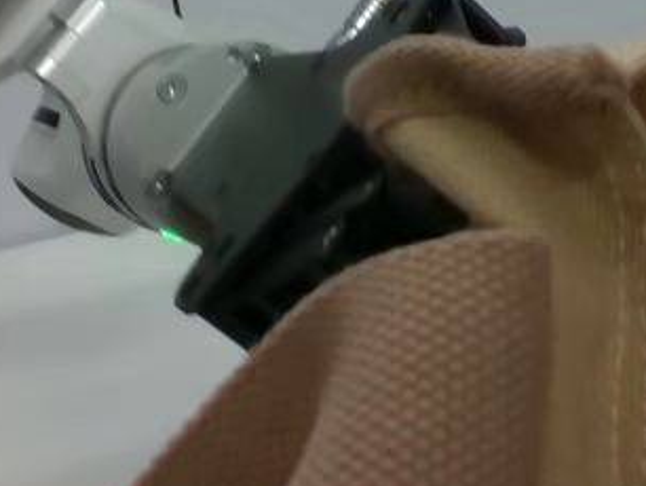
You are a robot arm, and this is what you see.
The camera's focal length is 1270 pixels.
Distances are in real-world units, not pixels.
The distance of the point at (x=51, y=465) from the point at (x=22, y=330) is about 13.4 cm.
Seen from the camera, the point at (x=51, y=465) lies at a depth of 62.2 cm.
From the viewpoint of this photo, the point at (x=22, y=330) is 73.7 cm away.
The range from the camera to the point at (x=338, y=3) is 84.6 cm.
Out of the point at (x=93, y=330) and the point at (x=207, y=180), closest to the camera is the point at (x=207, y=180).
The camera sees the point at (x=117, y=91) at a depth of 32.8 cm.
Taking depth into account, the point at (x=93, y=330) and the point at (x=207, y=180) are 47.8 cm apart.
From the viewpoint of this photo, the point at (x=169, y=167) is 28.9 cm away.
